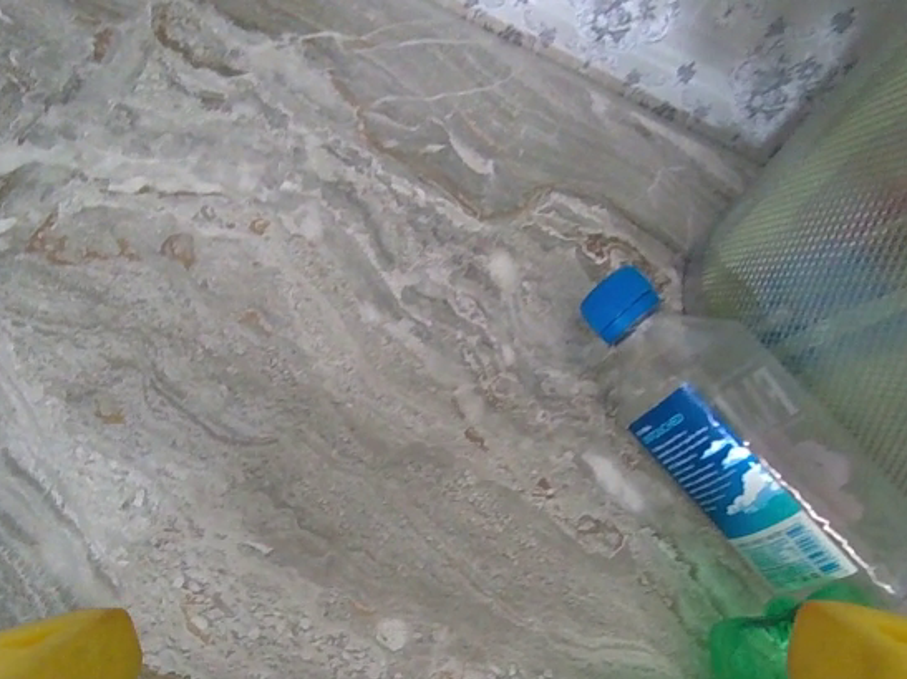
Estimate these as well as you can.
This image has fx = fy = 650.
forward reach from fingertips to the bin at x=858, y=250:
0.174 meters
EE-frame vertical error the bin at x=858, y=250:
0.018 meters up
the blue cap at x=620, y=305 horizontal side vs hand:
right
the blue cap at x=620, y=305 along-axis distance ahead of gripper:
0.190 meters
